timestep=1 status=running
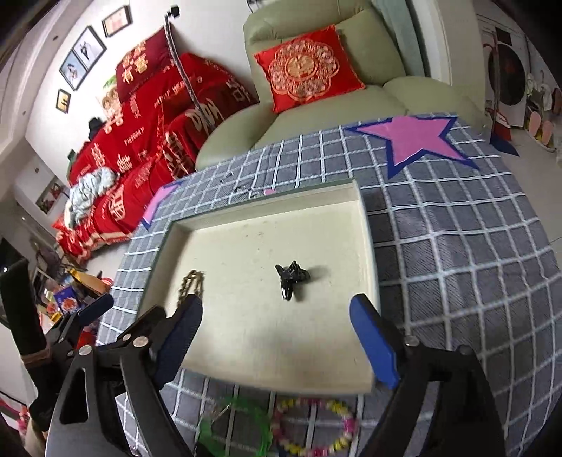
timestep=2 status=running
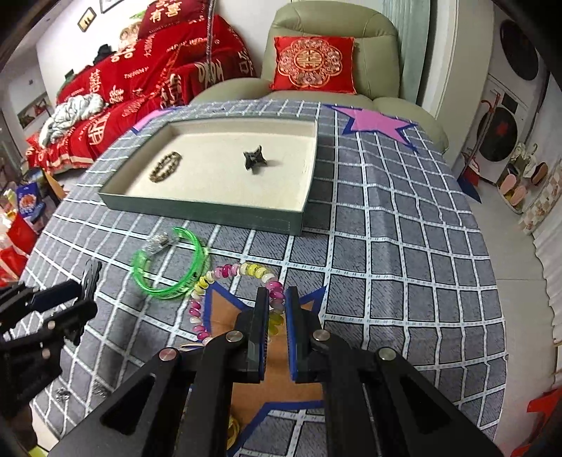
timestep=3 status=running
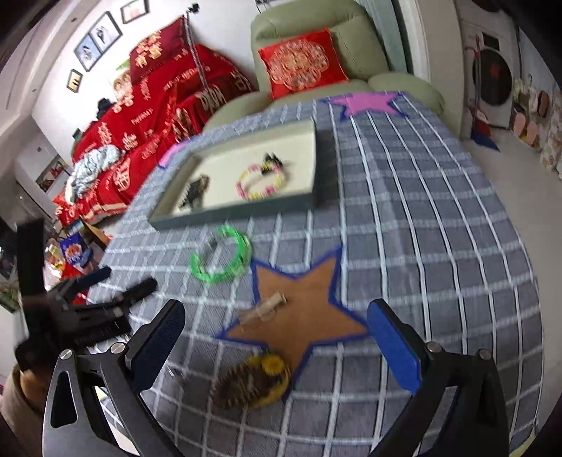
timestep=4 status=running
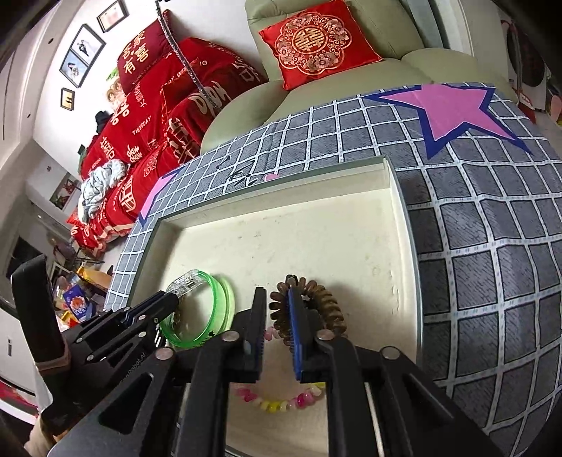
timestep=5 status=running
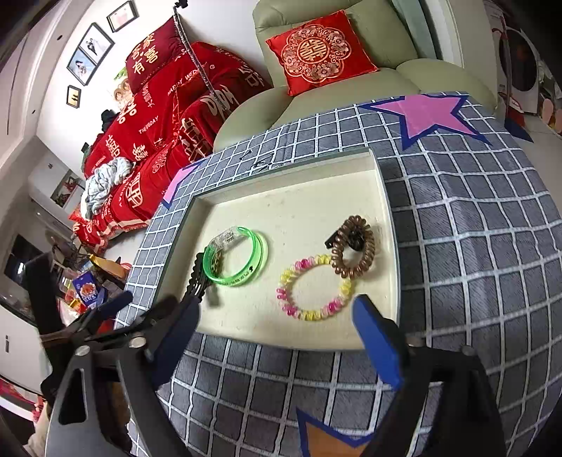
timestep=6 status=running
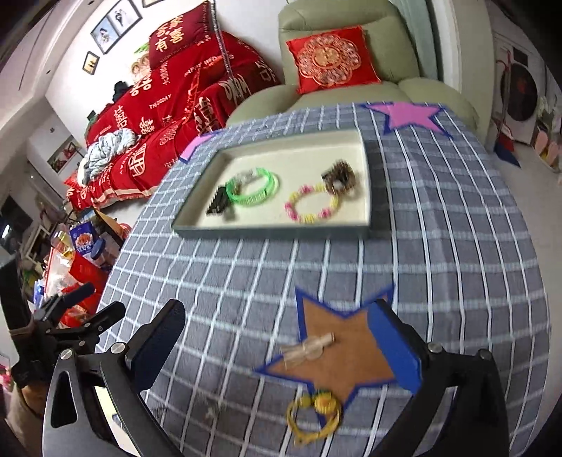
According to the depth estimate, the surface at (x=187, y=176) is 0.480 m from the camera.
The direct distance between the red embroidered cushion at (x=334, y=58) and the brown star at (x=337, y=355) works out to 1.129 m.
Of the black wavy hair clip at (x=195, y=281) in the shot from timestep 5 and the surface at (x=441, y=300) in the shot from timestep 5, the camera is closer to the surface at (x=441, y=300) in the shot from timestep 5.
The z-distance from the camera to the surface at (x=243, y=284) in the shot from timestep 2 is 0.188 m.
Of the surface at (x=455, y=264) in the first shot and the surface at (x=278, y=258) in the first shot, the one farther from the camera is the surface at (x=278, y=258) in the first shot.
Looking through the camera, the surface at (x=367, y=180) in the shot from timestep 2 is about 0.263 m away.
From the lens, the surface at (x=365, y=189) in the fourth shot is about 0.169 m away.
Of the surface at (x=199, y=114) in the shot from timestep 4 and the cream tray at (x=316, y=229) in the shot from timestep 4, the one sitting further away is the surface at (x=199, y=114) in the shot from timestep 4.
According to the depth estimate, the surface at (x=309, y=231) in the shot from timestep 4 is 0.181 m from the camera.
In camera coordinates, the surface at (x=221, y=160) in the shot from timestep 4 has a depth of 0.346 m.
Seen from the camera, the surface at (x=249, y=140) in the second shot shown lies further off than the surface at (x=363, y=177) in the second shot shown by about 0.060 m.
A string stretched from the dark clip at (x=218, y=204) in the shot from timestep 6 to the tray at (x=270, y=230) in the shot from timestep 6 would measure 0.122 m.
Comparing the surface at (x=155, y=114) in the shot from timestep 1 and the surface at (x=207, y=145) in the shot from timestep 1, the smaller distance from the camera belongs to the surface at (x=207, y=145) in the shot from timestep 1.
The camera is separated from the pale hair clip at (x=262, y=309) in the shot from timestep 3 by 0.211 m.
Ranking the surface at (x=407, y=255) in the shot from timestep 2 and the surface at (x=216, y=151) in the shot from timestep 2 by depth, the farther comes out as the surface at (x=216, y=151) in the shot from timestep 2.
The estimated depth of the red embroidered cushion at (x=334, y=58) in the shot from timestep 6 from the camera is 0.721 m.
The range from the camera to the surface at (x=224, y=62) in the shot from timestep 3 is 1.210 m.
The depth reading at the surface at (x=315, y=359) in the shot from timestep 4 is 0.068 m.
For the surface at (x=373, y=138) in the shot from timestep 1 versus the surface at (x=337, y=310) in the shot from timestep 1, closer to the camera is the surface at (x=337, y=310) in the shot from timestep 1.
